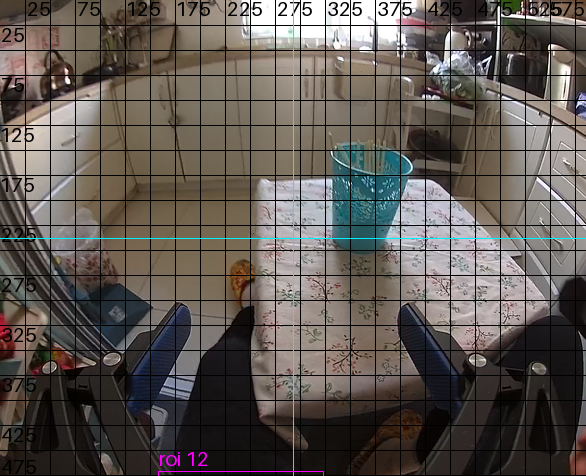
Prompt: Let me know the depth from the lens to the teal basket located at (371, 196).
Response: About 0.358 m.

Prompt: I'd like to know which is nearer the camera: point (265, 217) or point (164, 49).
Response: Point (265, 217).

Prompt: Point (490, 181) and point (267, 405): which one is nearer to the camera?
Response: Point (267, 405).

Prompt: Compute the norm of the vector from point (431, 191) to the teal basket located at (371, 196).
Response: About 0.372 m.

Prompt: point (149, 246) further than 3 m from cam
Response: No.

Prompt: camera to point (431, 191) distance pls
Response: About 0.614 m.

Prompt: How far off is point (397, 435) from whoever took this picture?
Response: About 0.428 m.

